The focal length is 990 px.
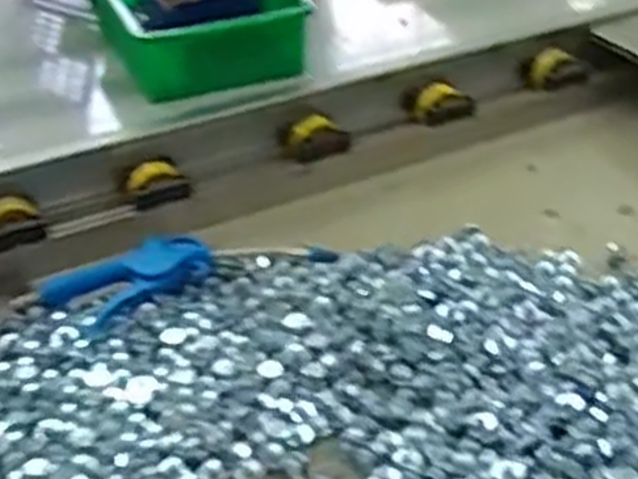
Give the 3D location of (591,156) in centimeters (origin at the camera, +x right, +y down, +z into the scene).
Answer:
(26.0, -7.9, 95.8)

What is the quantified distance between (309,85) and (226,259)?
0.217 metres

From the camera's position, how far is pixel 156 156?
88.4 centimetres

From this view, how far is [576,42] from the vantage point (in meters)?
1.025

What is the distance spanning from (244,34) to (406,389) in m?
0.398

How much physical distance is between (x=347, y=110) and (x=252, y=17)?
0.127 m

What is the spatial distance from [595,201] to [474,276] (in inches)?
7.28

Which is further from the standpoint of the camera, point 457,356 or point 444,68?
point 444,68

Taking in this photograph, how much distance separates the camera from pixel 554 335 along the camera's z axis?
0.739 m

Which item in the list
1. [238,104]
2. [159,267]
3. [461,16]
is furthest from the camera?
[461,16]

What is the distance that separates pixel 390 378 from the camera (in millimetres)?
719

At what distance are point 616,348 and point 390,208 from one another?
263 millimetres

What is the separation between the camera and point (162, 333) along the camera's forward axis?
2.509 ft

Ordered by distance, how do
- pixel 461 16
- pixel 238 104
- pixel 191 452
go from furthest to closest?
pixel 461 16 → pixel 238 104 → pixel 191 452

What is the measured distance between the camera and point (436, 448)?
0.667 metres

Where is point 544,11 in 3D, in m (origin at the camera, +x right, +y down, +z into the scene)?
(0.256, -0.261, 1.134)

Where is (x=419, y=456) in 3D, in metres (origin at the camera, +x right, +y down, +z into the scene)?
(0.066, 0.143, 0.663)

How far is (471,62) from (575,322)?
1.215 feet

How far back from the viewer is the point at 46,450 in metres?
0.663

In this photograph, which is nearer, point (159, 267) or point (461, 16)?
point (159, 267)

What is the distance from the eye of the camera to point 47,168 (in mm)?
856

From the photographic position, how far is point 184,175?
884mm
